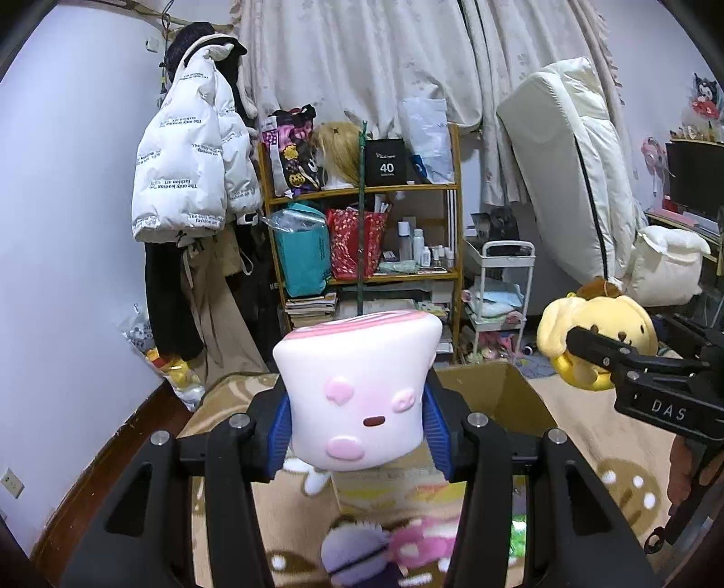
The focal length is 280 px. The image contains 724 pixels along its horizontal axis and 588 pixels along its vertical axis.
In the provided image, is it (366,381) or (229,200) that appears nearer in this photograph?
(366,381)

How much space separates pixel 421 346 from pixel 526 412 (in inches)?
12.22

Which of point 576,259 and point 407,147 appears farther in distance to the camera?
point 407,147

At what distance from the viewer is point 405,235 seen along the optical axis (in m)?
1.03

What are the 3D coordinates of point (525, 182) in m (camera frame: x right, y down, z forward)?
(0.660, -0.448, 0.896)

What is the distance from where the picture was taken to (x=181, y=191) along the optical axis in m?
0.59

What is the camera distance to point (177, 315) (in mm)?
842

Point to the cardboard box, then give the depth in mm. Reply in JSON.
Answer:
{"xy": [497, 393], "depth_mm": 361}

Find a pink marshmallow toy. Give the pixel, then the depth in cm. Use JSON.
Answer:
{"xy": [357, 388], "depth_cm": 8.8}

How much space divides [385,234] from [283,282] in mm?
456

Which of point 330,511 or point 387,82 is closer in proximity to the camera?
point 330,511

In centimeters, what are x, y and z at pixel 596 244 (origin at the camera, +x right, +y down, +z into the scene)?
(66.7, -14.2, 56.0)

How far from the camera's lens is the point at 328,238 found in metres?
0.98

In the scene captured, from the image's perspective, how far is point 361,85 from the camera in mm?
909

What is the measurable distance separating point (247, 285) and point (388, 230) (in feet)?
2.07

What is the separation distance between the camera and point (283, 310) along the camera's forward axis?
1.08 metres

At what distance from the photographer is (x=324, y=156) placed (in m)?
0.92

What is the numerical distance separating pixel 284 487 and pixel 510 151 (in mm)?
1265

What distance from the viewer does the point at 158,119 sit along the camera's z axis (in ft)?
1.78
